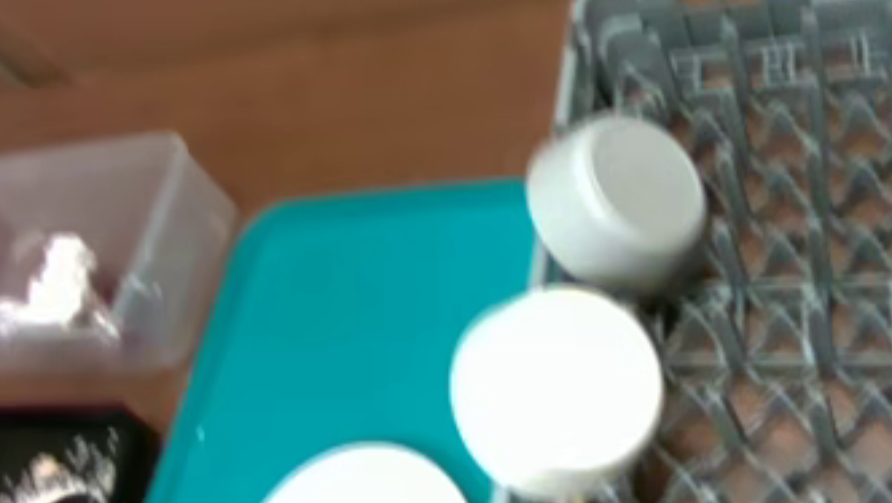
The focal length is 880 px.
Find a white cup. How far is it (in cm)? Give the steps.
Location: (613, 176)
Opposite edges: (575, 127), (663, 284)
Apparent size = √((663 - 575)² + (284 - 127)²) = 180 px
Actual size ≈ 11.1 cm
Depth = focal length · actual size / apparent size = 880 · 11.1 / 180 = 54.3 cm
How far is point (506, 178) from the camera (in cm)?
71.7
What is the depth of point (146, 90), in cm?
97.9
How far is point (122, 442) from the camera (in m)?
0.68
